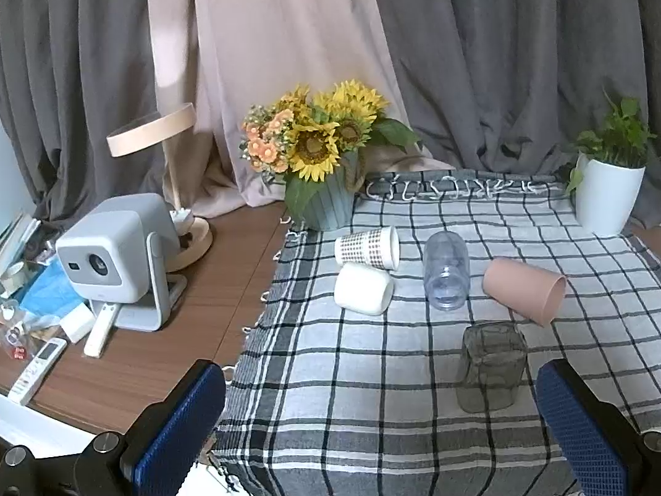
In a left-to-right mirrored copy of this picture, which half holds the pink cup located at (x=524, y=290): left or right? left
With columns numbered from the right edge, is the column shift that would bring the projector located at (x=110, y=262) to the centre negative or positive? negative
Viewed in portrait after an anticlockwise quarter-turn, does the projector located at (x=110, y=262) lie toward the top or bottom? bottom
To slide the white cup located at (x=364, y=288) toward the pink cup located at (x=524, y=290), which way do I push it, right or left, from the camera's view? right
